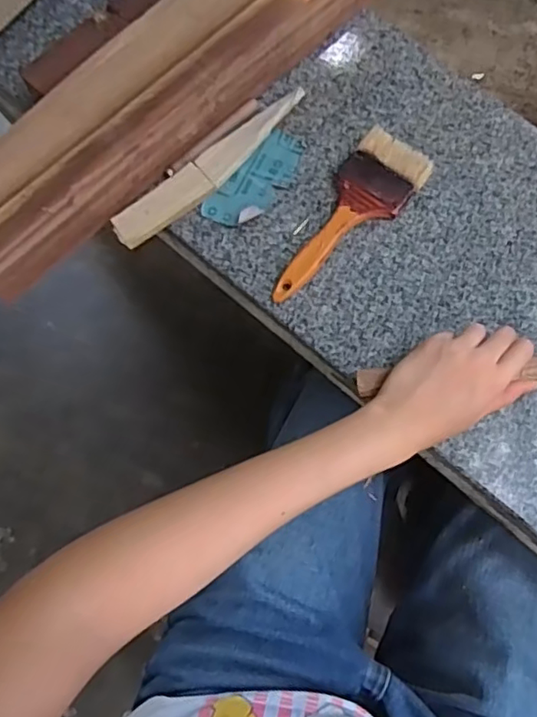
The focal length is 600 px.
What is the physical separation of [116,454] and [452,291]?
31.25 inches

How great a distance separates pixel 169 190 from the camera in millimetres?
560

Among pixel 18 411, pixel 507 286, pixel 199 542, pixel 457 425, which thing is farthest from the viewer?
pixel 18 411

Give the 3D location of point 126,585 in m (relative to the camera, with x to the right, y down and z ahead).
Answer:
(-0.077, 0.128, 0.344)

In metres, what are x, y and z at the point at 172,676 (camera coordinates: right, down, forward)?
(-0.077, 0.269, 0.509)

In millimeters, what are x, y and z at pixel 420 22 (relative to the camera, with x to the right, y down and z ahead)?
(467, -1002, 1774)

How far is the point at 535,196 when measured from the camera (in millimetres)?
518

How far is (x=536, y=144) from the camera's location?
1.743ft

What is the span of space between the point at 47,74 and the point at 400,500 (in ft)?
2.514

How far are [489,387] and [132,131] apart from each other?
14.03 inches

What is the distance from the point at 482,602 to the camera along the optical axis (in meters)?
0.497

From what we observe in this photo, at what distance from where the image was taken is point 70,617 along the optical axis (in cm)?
32.3

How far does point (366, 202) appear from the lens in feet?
1.720

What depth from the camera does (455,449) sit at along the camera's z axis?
467mm

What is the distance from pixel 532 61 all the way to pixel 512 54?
0.062m

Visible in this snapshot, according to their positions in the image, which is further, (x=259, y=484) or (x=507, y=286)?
(x=507, y=286)

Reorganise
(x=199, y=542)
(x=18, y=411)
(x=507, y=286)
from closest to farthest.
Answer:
(x=199, y=542)
(x=507, y=286)
(x=18, y=411)

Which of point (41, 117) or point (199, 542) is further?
point (41, 117)

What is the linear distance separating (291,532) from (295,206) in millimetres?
295

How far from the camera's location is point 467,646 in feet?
1.578

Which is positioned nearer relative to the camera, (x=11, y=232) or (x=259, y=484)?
(x=259, y=484)

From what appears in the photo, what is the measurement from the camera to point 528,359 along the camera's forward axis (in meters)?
0.443

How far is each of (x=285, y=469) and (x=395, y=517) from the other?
0.653m
